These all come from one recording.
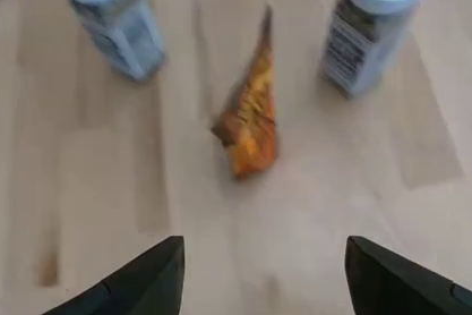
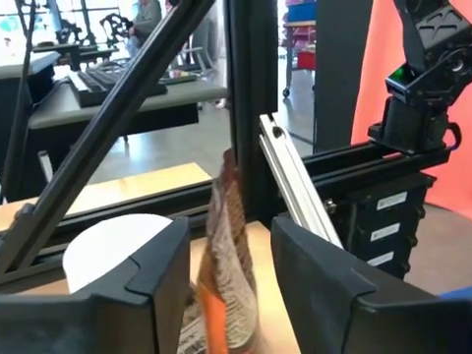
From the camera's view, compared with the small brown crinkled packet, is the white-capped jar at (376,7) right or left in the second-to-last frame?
right
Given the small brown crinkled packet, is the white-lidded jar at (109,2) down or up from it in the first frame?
up
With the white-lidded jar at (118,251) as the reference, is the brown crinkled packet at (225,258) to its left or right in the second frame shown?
right
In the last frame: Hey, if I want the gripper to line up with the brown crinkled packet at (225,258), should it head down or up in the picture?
down
